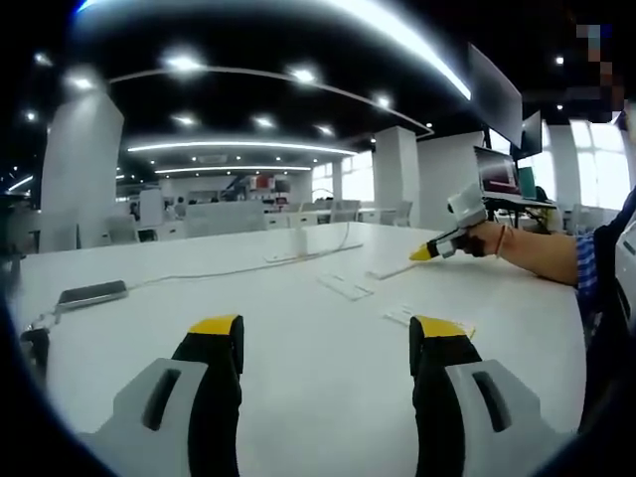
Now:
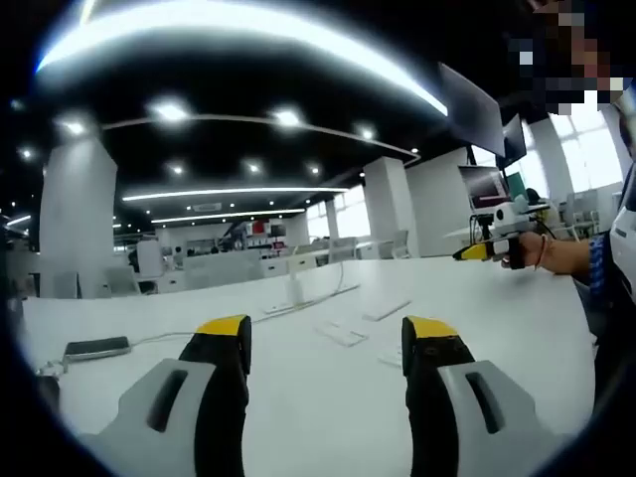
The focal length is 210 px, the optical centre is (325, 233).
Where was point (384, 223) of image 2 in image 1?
[389, 191]
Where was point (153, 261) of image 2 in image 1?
[154, 211]
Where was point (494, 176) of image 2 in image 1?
[507, 164]
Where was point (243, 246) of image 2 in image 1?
[246, 199]
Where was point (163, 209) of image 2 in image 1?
[168, 159]
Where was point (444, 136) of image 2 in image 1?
[462, 116]
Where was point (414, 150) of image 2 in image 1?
[429, 125]
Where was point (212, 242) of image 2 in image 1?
[214, 194]
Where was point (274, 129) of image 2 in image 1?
[289, 86]
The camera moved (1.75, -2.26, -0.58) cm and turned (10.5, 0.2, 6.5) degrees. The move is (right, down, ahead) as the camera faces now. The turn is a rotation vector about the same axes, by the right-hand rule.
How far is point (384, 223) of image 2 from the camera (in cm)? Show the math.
Same point in image 1: (389, 191)
Lens distortion: small
With the camera's turn undone = (389, 191) rotated by (-10.5, -0.2, -6.5) degrees = (384, 223)
Disparity in x = 384 - 384 = 0 px, too small to triangulate
Estimated depth ≈ 449.8 cm
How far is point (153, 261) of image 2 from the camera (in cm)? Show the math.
Same point in image 1: (154, 211)
Lens distortion: too large to triangulate
Estimated depth ≈ 193.2 cm
